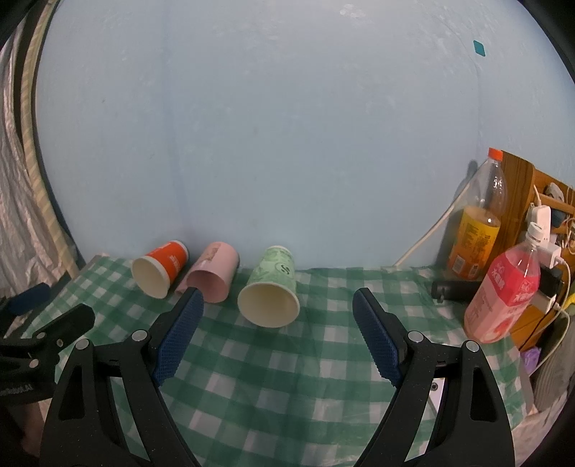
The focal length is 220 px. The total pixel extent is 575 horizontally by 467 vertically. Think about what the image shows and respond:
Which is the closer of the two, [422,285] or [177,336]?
[177,336]

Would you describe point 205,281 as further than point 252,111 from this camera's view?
Yes

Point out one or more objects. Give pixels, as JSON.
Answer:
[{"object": "orange drink bottle", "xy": [474, 230]}, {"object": "pink drink bottle", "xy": [507, 298]}]

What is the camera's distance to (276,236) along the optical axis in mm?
414

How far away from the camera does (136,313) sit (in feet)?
1.087

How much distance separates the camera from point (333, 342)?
287 mm

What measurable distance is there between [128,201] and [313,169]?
0.401 metres

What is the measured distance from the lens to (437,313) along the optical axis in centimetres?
29.6

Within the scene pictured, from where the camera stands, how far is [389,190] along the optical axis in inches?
13.53

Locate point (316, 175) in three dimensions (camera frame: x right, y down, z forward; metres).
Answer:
(0.059, -0.096, 0.348)

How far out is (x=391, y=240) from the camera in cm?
39.0

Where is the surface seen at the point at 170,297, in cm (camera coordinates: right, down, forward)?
(-20.7, 12.0, 37.5)

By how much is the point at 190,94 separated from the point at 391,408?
420 millimetres

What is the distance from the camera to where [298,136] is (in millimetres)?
320

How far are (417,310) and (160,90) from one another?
1.946 feet

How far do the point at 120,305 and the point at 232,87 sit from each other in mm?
449

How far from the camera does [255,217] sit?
39.9cm

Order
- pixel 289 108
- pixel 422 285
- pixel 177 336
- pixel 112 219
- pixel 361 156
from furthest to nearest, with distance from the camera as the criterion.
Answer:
1. pixel 112 219
2. pixel 422 285
3. pixel 361 156
4. pixel 289 108
5. pixel 177 336
